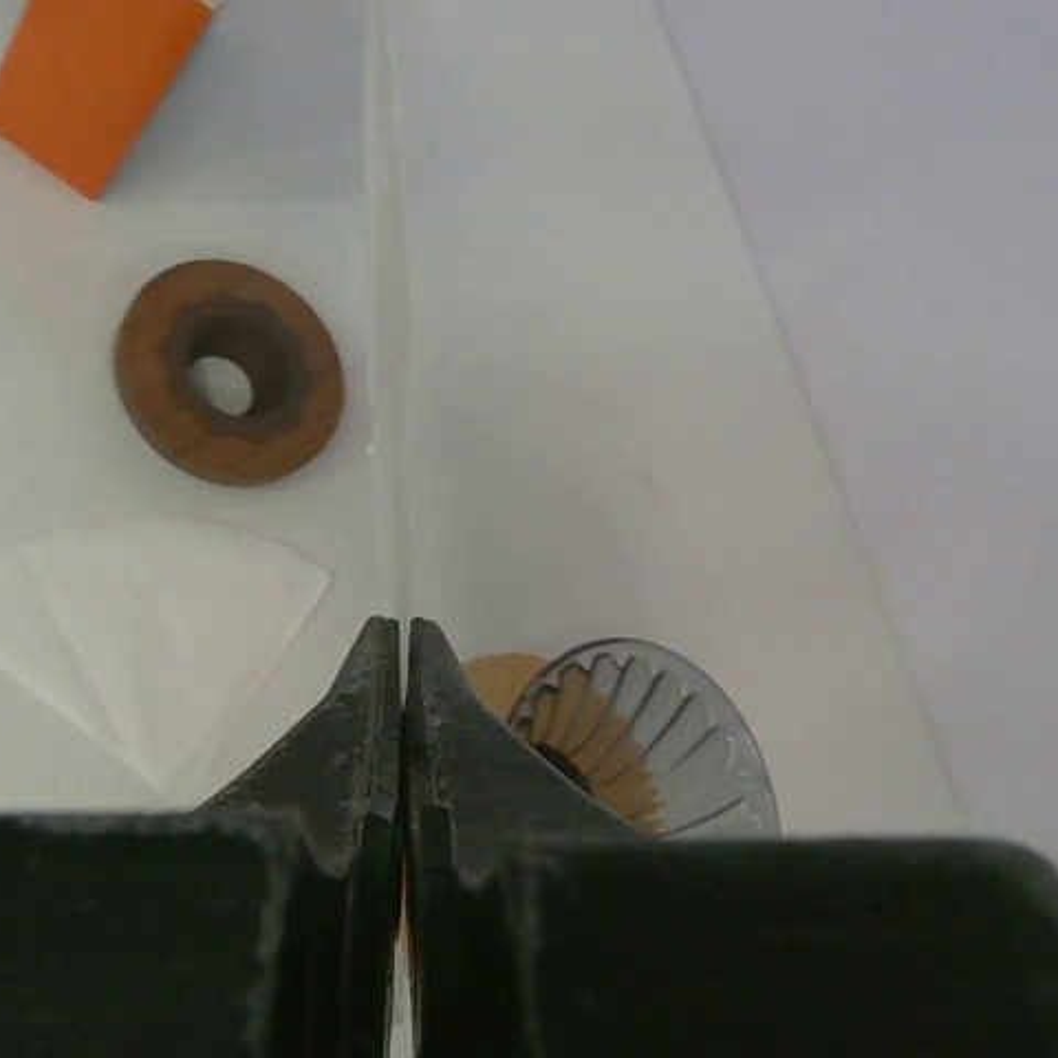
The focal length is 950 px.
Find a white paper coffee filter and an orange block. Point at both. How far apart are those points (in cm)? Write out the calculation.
White paper coffee filter: at (135, 616), depth ~ 37.6 cm
Orange block: at (98, 54), depth ~ 34.2 cm
Offset in the image plane ~ 20.7 cm
Depth offset = 37.6 - 34.2 = 3.4 cm
Distance = sqrt(offset in the image plane**2 + depth offset**2) = sqrt(20.7**2 + 3.4**2) = 21.0 cm
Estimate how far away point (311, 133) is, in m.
0.49
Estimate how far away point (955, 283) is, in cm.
56.1
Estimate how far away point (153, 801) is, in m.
0.36
